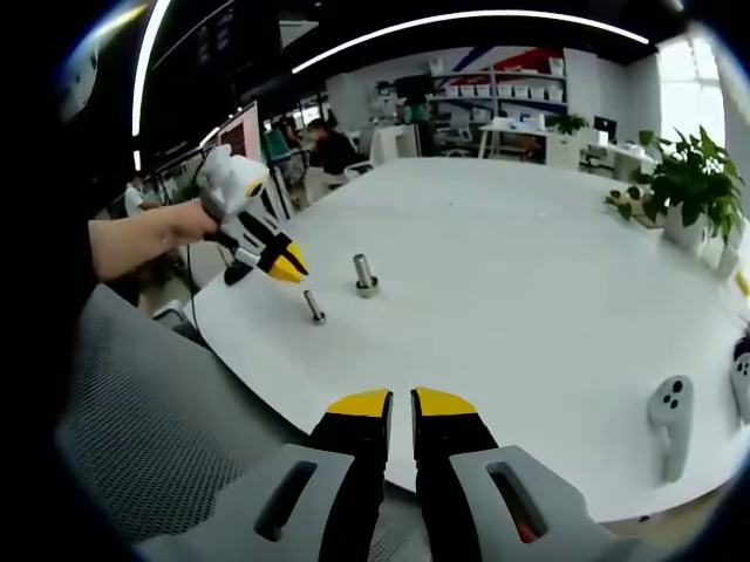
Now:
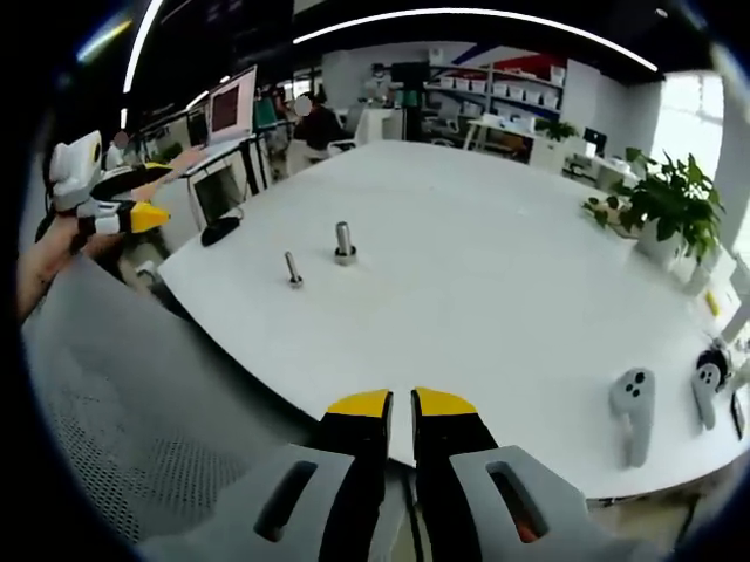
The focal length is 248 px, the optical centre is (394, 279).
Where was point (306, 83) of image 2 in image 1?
[315, 110]
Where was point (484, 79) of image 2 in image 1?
[488, 82]
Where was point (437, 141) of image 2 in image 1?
[452, 152]
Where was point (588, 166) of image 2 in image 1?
[604, 156]
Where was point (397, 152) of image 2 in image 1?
[412, 170]
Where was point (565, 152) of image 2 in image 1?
[579, 145]
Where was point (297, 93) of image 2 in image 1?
[307, 120]
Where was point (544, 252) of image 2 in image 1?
[571, 258]
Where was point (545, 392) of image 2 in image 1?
[579, 414]
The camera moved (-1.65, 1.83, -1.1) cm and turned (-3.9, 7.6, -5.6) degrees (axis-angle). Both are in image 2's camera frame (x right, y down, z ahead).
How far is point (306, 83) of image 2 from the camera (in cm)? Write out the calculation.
Same point in image 1: (315, 110)
Lens distortion: too large to triangulate
Depth by eye ≈ 420.1 cm
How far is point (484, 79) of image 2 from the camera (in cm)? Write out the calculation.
Same point in image 1: (488, 82)
Lens distortion: too large to triangulate
Depth by eye ≈ 370.3 cm
